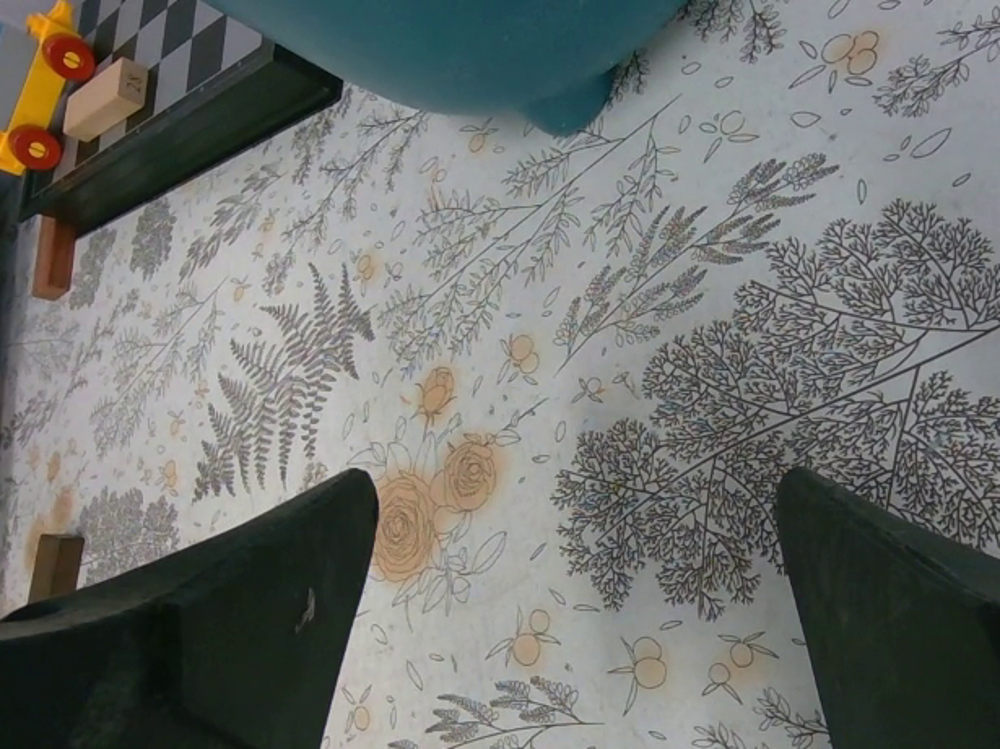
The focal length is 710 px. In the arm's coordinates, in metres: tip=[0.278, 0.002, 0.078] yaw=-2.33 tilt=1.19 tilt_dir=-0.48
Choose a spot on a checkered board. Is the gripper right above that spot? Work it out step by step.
Checkered board: pixel (173, 52)
Where the gripper would land: (719, 505)
Error right in the picture ≈ -0.299 m
Error up in the picture ≈ 0.267 m
Picture right, in the arm's axes = (cos(yaw), sin(yaw)) = (cos(-2.33), sin(-2.33)) = (-0.688, -0.725)
Picture up, in the arm's axes = (-sin(yaw), cos(yaw)) = (0.725, -0.688)
Move = error right × picture right + error up × picture up = -0.299 × (-0.688, -0.725) + 0.267 × (0.725, -0.688) = (0.399, 0.033) m
Goal = tip + move = (0.278, 0.002) + (0.399, 0.033) = (0.677, 0.035) m
Distance to move = √(0.399² + 0.033²) = 0.400 m
Lined up (within 0.02 m)? 0.400 ≥ 0.02, so no
